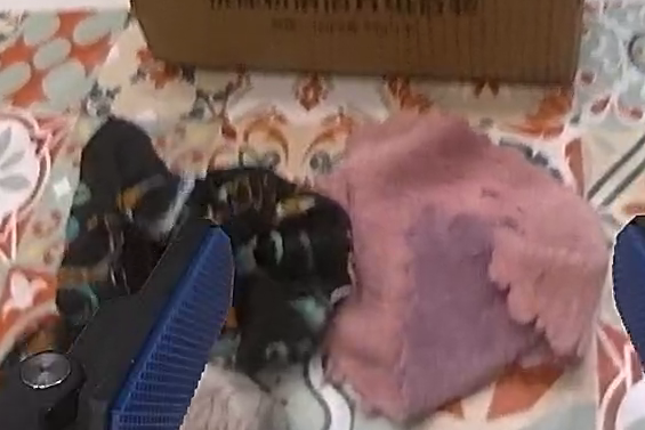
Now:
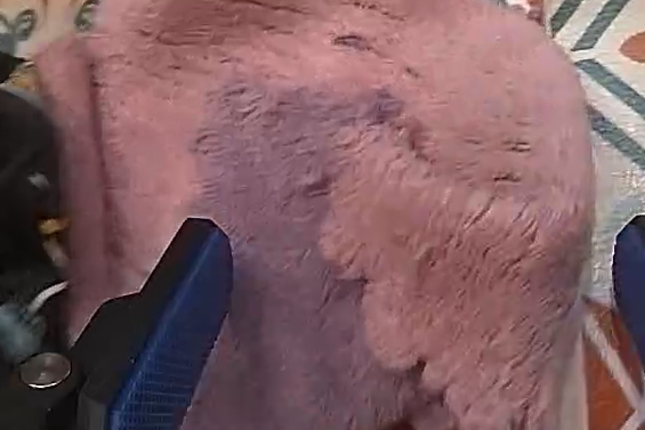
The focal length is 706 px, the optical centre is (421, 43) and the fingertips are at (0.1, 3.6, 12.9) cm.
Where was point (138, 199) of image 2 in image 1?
[371, 256]
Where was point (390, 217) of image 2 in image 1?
[524, 259]
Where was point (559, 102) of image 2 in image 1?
[593, 228]
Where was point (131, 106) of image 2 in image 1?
[369, 211]
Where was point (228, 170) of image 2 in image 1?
[426, 246]
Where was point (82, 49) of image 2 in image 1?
[346, 179]
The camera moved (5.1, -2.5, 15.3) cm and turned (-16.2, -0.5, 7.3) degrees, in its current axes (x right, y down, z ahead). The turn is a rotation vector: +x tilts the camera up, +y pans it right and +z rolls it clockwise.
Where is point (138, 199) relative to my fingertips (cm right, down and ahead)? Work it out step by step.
In image 1: (371, 256)
Lens distortion: too large to triangulate
Depth ≈ 14.1 cm
Right of the camera ≈ -6.1 cm
Down from the camera ≈ 3.4 cm
From the fingertips = (right, down, depth) - fingertips = (-6.1, 3.4, 14.1) - (0.1, 3.6, 12.9) = (-6.2, -0.2, 1.2) cm
If I closed now, would that point be between the fingertips? no
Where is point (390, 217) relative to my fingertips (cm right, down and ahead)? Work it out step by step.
In image 1: (524, 259)
Lens distortion: too large to triangulate
Depth ≈ 10.8 cm
Right of the camera = (x - centre x) · depth / focal length = (390 - 421) · 10.8 / 706 = -0.5 cm
Down from the camera = (y - centre y) · depth / focal length = (217 - 43) · 10.8 / 706 = 2.7 cm
From the fingertips = (right, down, depth) - fingertips = (-0.5, 2.7, 10.8) - (0.1, 3.6, 12.9) = (-0.6, -0.9, -2.1) cm
If I closed now, would that point be between the fingertips? maybe
